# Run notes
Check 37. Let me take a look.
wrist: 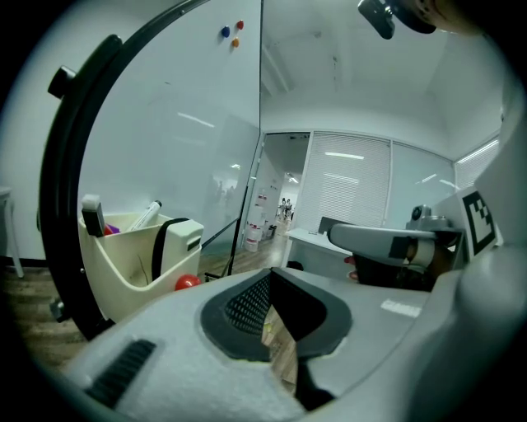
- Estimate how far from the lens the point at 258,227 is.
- 2.64m
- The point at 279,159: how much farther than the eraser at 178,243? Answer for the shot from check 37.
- 2.98m
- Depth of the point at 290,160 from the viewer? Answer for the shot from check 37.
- 2.98m
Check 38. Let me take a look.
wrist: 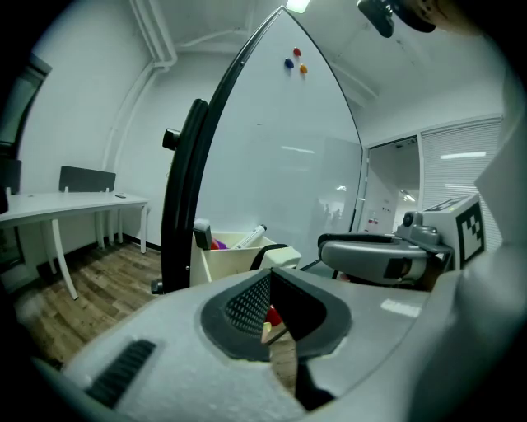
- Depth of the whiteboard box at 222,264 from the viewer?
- 0.13m
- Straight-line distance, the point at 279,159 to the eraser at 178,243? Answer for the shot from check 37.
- 3.26m
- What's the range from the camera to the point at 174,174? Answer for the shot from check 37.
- 0.19m
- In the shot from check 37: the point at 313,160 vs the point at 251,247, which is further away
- the point at 251,247
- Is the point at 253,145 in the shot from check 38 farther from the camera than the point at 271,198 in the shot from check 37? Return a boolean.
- false
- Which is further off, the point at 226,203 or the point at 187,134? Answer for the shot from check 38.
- the point at 226,203
